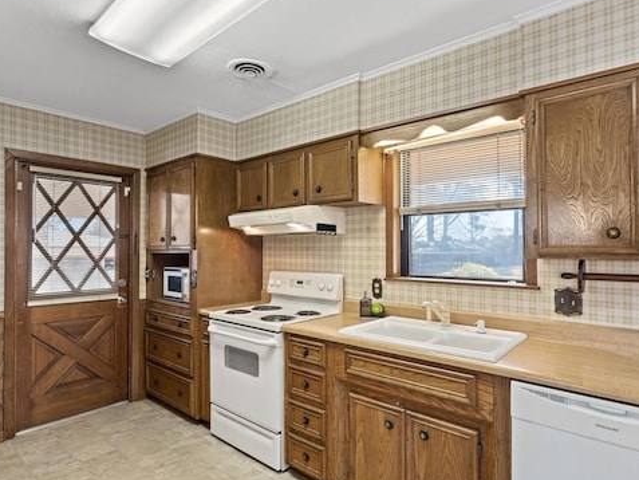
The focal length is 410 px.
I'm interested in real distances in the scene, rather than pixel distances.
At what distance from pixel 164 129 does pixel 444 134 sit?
252 centimetres

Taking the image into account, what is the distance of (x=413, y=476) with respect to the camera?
1.92m

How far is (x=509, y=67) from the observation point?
203cm

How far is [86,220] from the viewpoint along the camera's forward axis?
11.9ft

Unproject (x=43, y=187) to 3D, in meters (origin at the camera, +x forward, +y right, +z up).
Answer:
(3.41, -2.22, 0.43)

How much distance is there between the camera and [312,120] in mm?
2917

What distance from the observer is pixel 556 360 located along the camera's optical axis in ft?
5.56

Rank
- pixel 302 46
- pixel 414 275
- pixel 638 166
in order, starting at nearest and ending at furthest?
pixel 638 166 → pixel 302 46 → pixel 414 275

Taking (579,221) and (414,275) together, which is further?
(414,275)

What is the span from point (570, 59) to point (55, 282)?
12.6ft

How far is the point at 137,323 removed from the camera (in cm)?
381

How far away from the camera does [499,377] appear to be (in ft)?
5.34

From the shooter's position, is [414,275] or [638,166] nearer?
[638,166]

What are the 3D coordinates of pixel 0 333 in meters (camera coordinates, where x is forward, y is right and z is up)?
(3.10, -2.33, -0.68)

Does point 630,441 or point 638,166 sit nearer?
point 630,441

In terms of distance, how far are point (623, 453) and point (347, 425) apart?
1276mm

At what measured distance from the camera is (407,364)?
1913mm

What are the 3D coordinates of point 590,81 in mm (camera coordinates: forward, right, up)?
(1711, 1155, 676)

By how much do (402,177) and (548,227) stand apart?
46.4 inches

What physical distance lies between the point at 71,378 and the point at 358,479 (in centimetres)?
263

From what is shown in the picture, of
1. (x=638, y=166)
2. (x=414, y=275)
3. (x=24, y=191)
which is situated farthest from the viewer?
(x=24, y=191)

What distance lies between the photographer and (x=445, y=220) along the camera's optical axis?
8.67ft

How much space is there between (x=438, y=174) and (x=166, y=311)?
2508 mm
